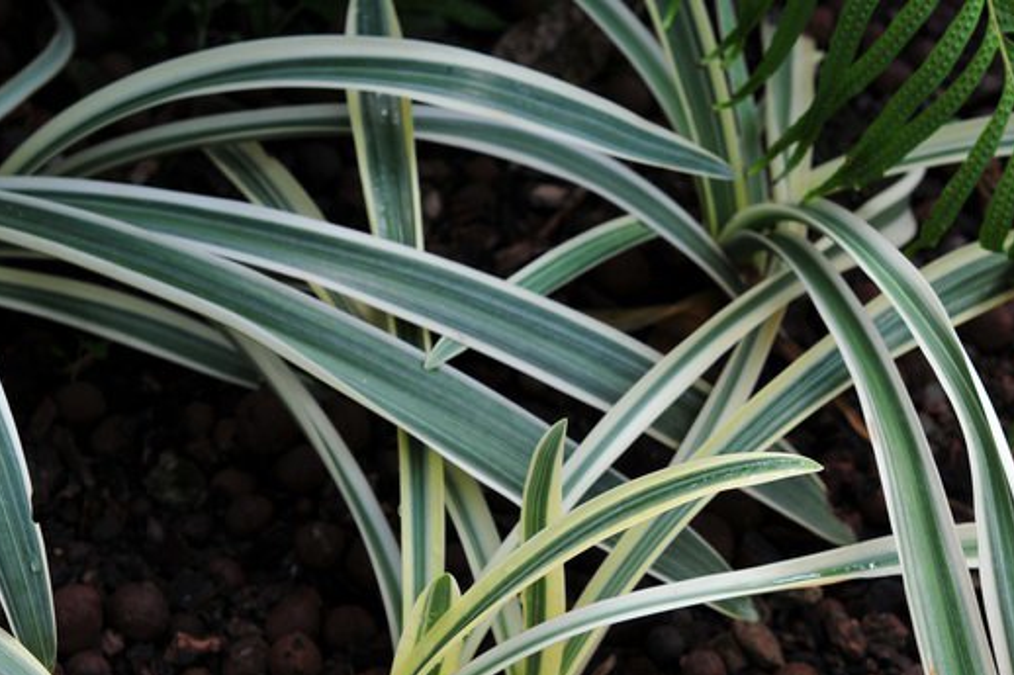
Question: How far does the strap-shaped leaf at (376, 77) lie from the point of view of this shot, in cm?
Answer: approximately 80.6 centimeters

